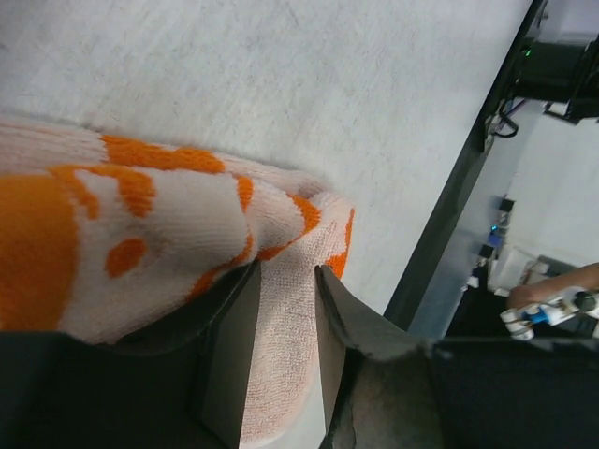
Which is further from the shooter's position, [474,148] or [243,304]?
[474,148]

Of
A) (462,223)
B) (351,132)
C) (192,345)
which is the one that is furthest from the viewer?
(462,223)

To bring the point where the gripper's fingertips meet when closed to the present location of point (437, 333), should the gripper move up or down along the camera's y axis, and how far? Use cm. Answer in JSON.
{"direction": "down", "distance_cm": 19.3}

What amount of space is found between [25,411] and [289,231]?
0.116m

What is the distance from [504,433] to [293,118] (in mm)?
132

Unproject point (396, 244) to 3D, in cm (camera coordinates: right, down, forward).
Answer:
(8.2, 1.3, 30.7)

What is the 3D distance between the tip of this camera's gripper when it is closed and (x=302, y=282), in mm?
20

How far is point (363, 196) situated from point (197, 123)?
0.133 m

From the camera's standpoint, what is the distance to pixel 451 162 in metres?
0.362

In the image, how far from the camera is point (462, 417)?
29 millimetres

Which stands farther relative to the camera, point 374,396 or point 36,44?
point 36,44

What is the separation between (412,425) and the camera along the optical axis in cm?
3.4

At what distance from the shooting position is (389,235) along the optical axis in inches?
11.24

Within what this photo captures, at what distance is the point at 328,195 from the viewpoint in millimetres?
161

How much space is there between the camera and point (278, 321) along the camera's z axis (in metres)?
0.167

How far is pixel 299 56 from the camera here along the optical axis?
0.443 ft

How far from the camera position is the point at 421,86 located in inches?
9.33

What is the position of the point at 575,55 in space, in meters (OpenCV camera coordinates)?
(0.288, -0.180, 0.378)

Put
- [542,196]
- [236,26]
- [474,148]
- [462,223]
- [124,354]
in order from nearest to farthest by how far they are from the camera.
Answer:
1. [124,354]
2. [236,26]
3. [474,148]
4. [462,223]
5. [542,196]

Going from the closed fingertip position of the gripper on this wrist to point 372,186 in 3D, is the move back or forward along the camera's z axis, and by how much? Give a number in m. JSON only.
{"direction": "forward", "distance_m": 0.079}

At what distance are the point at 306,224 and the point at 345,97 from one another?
0.065 metres

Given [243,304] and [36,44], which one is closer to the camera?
[36,44]

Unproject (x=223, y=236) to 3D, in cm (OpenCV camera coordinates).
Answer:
(-2.2, 0.2, 11.0)

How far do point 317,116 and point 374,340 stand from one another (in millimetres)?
110

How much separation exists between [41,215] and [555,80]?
0.481 m

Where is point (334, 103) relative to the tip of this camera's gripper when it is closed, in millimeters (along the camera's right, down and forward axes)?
(22, -73, 15)

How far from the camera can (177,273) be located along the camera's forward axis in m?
0.107
